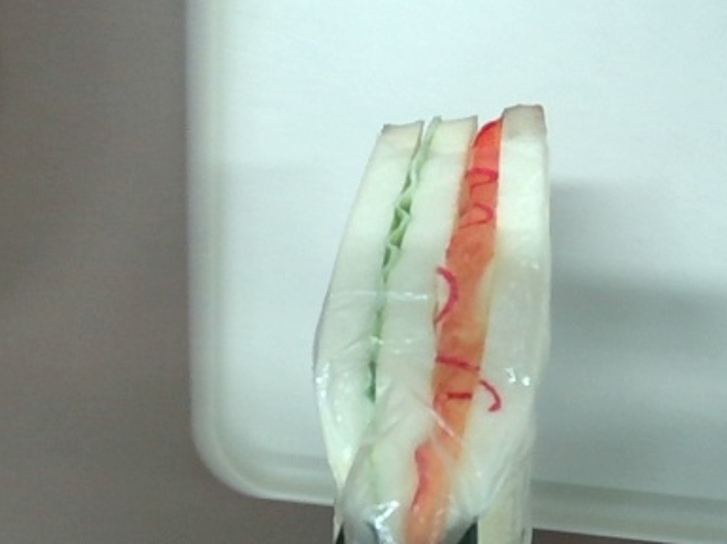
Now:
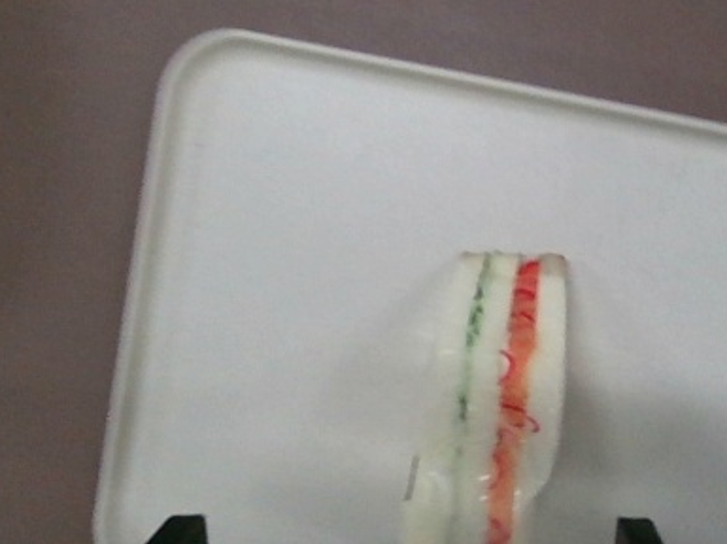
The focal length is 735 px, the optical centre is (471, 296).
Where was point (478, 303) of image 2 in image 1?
moved
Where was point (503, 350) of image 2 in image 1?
moved
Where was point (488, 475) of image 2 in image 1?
moved
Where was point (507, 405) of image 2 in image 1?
moved
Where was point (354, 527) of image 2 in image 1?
hidden
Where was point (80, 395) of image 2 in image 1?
[152, 304]
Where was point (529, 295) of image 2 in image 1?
moved
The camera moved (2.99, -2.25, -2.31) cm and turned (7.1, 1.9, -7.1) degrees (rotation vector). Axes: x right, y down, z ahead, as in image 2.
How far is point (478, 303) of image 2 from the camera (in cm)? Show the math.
In image 1: it moved, so can't triangulate
Estimated depth ≈ 30.4 cm
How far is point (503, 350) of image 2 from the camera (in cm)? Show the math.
In image 1: it moved, so can't triangulate
Estimated depth ≈ 29.3 cm
